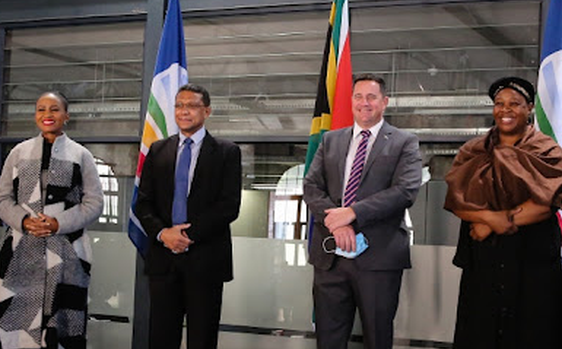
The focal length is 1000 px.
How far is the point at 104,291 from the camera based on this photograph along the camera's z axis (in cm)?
615

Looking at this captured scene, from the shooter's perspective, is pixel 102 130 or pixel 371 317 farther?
pixel 102 130

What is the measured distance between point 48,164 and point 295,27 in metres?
1.91

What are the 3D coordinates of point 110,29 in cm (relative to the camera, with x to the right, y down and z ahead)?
(-106, -89, 630)

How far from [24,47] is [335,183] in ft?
10.1

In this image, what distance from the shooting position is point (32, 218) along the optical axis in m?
4.35

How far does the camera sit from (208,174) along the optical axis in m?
4.38

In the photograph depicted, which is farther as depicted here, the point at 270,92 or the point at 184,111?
the point at 270,92

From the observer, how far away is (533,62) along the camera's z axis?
5.17 metres

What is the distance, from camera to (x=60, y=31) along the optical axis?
6.48 meters

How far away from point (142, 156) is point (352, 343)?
1527 millimetres

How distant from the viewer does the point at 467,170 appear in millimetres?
3989

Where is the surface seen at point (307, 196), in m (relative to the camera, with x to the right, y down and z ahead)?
(0.11, 0.10, 4.33)

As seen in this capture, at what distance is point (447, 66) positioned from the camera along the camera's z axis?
17.5ft

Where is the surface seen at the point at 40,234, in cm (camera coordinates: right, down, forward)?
(-104, 26, 436)

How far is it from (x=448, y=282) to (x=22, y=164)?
2257 mm

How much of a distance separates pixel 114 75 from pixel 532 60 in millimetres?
2567

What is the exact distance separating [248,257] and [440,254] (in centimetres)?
115

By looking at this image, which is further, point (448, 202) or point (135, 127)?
point (135, 127)

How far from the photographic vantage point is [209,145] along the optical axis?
4.41 metres

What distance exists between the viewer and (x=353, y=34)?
5590 millimetres
